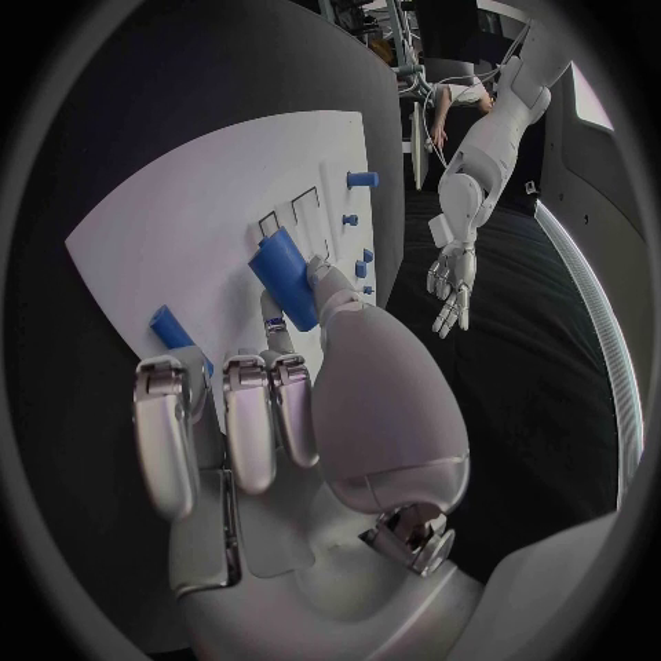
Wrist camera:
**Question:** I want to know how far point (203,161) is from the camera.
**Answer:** 3.6 inches from the camera.

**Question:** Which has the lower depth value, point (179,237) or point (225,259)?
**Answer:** The nearer one is point (179,237).

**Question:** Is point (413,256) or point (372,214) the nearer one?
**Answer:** I'd say point (372,214).

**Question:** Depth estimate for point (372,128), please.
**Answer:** Estimated at 11.6 inches.

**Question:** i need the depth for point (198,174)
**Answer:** 3.6 inches, roughly.

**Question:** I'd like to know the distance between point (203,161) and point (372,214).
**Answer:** roughly 13.5 inches

